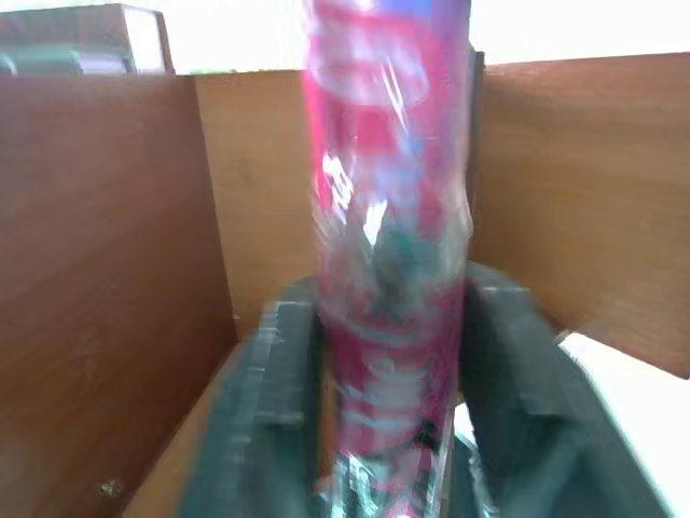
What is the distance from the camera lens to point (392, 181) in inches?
2.47

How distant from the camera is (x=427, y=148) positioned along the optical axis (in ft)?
0.203

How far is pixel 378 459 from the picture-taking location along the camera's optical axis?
8.5 centimetres

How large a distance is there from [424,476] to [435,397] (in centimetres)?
2.0

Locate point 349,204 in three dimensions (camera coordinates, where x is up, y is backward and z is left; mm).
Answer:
(9, -66, -1)

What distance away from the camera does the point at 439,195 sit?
6.4cm

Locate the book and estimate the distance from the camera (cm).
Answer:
(394, 271), 6.8 cm

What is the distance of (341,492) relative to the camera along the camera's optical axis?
90 mm

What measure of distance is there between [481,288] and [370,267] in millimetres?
23

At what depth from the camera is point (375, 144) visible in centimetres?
6.2

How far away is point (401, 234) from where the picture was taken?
0.214 feet

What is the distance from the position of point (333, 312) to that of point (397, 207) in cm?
2.2

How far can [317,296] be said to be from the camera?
79 millimetres

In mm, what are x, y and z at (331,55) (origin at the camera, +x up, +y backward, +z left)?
(30, -61, 2)

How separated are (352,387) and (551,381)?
0.034 meters
